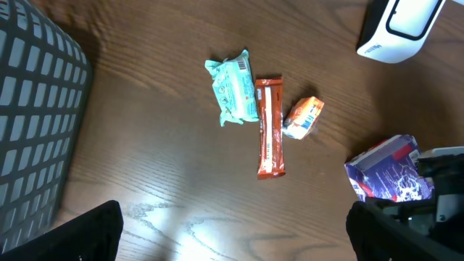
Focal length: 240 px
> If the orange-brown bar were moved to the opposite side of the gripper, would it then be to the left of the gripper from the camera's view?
yes
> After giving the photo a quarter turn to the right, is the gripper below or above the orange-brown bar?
above
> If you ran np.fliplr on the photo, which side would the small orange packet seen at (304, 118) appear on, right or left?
left
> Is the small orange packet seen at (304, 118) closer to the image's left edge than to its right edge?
no
